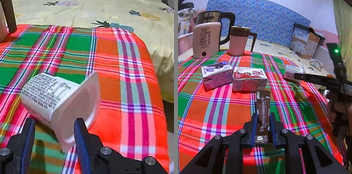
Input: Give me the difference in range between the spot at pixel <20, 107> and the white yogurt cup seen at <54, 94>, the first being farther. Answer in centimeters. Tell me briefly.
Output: Approximately 4.5 centimeters.
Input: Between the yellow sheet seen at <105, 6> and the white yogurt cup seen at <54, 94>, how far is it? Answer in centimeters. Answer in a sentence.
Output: My estimate is 79.0 centimeters.
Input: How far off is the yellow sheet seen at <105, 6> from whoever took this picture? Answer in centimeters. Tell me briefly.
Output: Depth: 75.5 centimeters.
